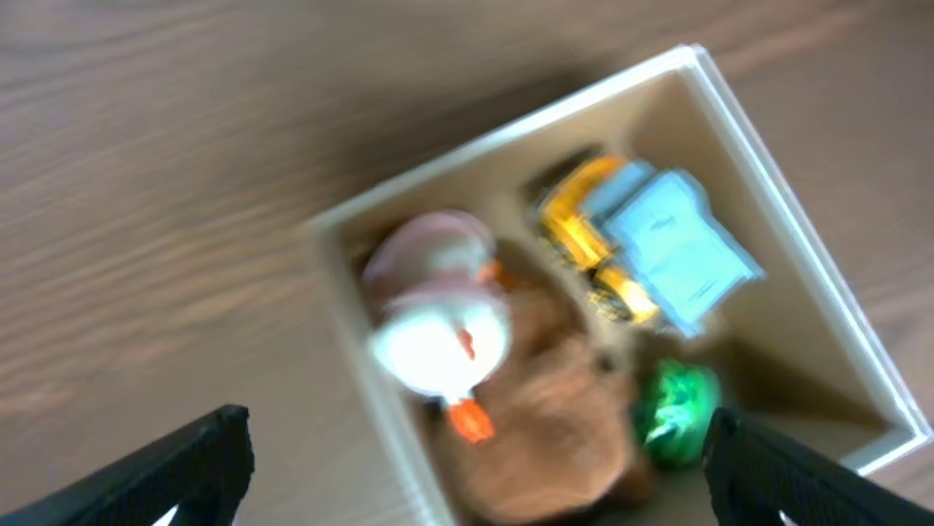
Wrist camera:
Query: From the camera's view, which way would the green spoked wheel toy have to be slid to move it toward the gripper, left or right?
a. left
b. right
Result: a
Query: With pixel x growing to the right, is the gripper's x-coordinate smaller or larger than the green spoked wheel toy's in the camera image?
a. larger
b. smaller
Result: b
